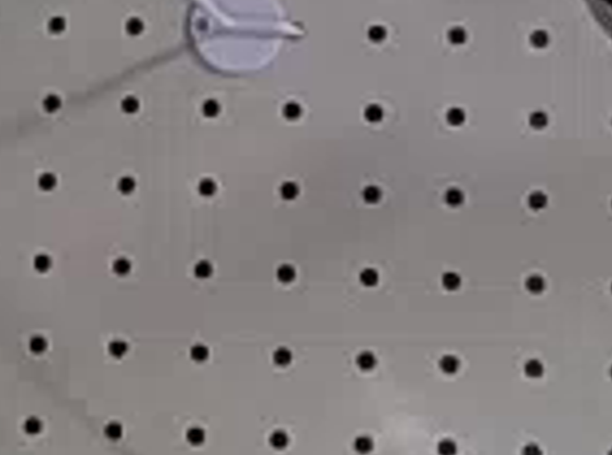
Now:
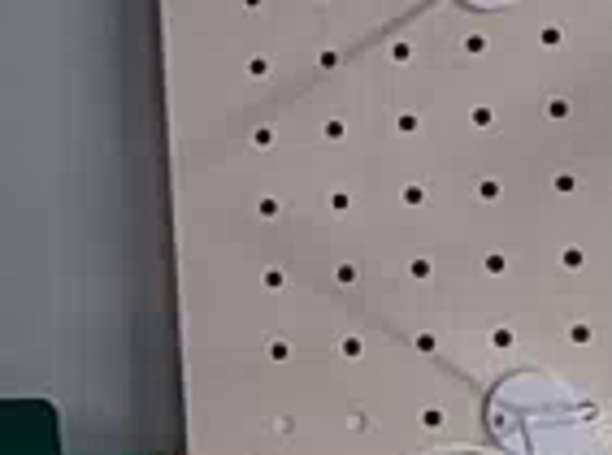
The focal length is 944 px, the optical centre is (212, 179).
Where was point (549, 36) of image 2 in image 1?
[290, 111]
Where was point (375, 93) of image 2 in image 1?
[97, 147]
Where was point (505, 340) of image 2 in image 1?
[198, 438]
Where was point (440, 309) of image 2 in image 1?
[134, 396]
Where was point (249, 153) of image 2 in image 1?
out of view
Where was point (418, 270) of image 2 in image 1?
[116, 350]
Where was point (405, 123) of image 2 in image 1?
[124, 185]
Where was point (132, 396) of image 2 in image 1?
out of view
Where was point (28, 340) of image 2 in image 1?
out of view
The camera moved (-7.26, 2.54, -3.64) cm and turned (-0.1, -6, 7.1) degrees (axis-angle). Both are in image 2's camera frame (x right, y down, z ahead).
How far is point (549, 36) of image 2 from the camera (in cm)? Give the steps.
Match in image 1: (290, 111)
Lens distortion: small
Corrected for the turn = (290, 111) rotated by (0.1, 6, -7.1) degrees = (381, 93)
Parallax in x = 381 - 549 = -168 px
Pixels from centre = 381 - 212 = 169 px
Depth = (focal length · move right - pixels from centre · move ahead) / parallax = (944 · (-7.26) - 169 · (-3.64)) / (-168) = (-6853.44 - (-615.16)) / (-168) = -6238.28 / (-168) = 37.1 cm
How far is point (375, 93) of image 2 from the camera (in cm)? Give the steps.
Match in image 1: (97, 147)
Lens distortion: small
Corrected for the turn = (97, 147) rotated by (0.1, 6, -7.1) degrees = (193, 154)
Parallax in x = 193 - 375 = -182 px
Pixels from centre = 193 - 212 = -19 px
Depth = (focal length · move right - pixels from centre · move ahead) / parallax = (944 · (-7.26) - (-19) · (-3.64)) / (-182) = (-6853.44 - 69.16) / (-182) = -6922.6 / (-182) = 38.0 cm
